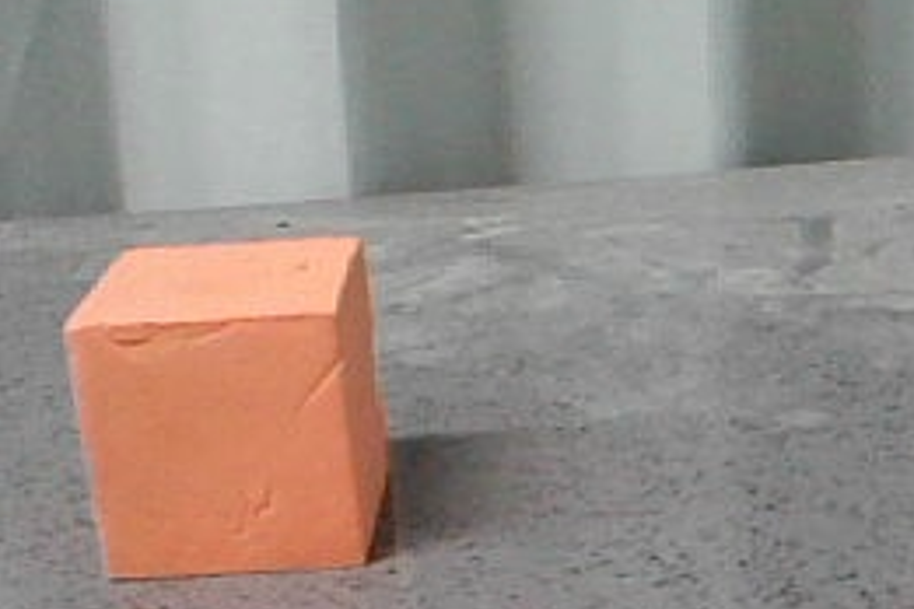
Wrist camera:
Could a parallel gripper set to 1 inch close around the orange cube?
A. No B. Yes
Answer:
A
